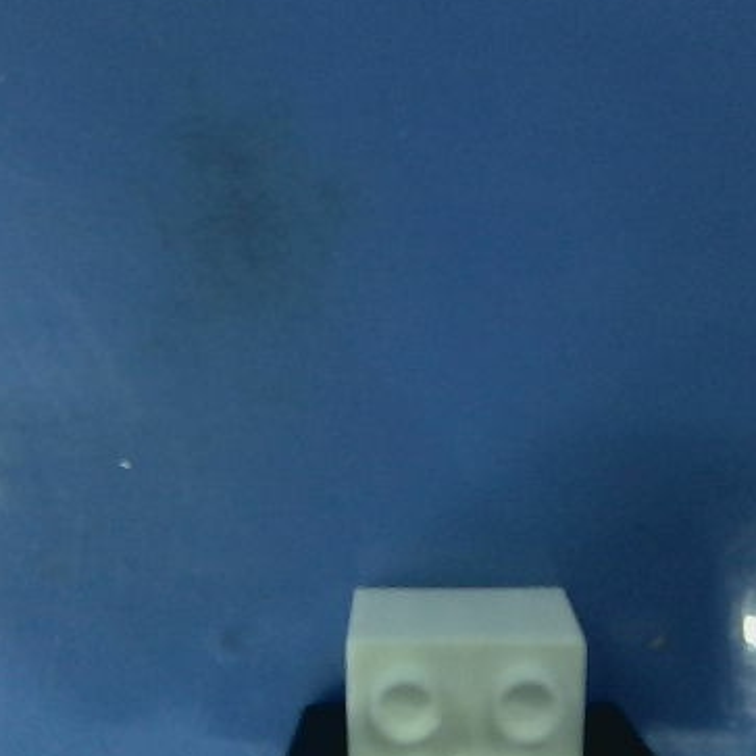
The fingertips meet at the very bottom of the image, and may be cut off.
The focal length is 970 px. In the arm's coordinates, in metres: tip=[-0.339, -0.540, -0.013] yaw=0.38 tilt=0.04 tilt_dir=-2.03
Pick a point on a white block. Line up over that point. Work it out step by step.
White block: pixel (463, 717)
Going straight down, the gripper lands at: (471, 752)
Offset right in the picture ≈ -0.002 m
Offset up in the picture ≈ 0.019 m
Picture right, in the arm's axes = (cos(yaw), sin(yaw)) = (cos(0.38), sin(0.38)) = (0.929, 0.371)
Picture up, in the arm's axes = (-sin(yaw), cos(yaw)) = (-0.371, 0.929)
Move = offset right × picture right + offset up × picture up = -0.002 × (0.929, 0.371) + 0.019 × (-0.371, 0.929) = (-0.009, 0.017) m
Target = tip + move = (-0.339, -0.540) + (-0.009, 0.017) = (-0.348, -0.523) m
Length of the move = √((-0.009)² + 0.017²) = 0.019 m
Lined up before the move (within 0.02 m)? 0.019 < 0.02, so yes
